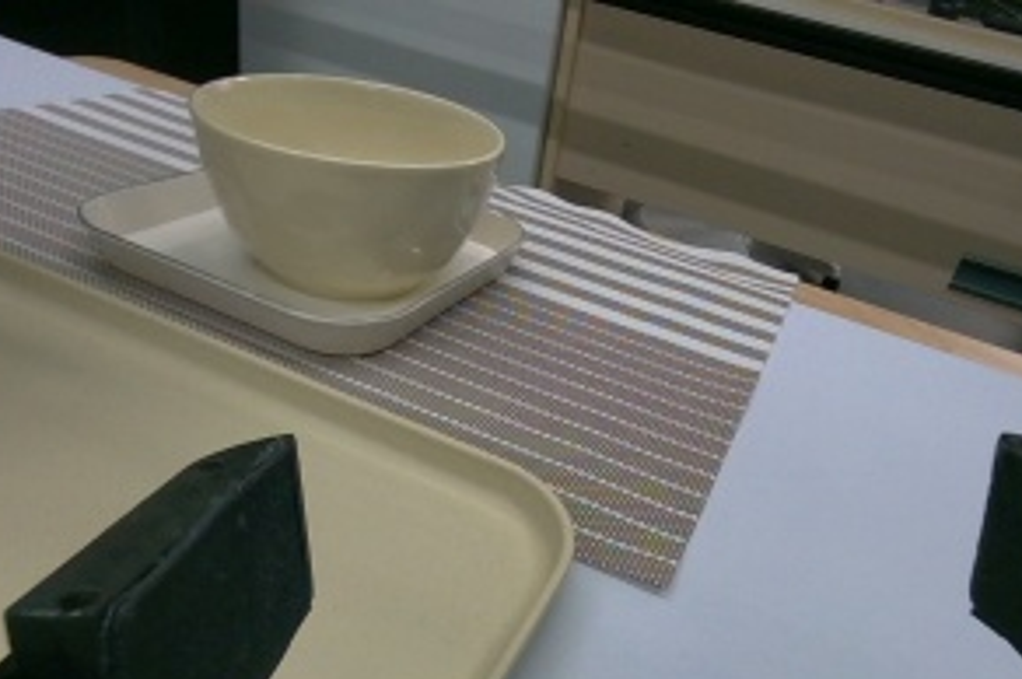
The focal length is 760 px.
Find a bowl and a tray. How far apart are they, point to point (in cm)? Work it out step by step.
Bowl: at (372, 134), depth ~ 35.5 cm
Tray: at (33, 400), depth ~ 22.5 cm
Difference in the image plane ~ 14.4 cm
Depth difference = 35.5 - 22.5 = 13.0 cm
Total distance = sqrt(difference in the image plane**2 + depth difference**2) = sqrt(14.4**2 + 13.0**2) = 19.4 cm
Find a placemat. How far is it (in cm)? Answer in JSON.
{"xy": [586, 372], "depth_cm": 30.7}
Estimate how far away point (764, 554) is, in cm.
23.5
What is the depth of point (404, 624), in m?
0.184
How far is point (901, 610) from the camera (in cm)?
22.6
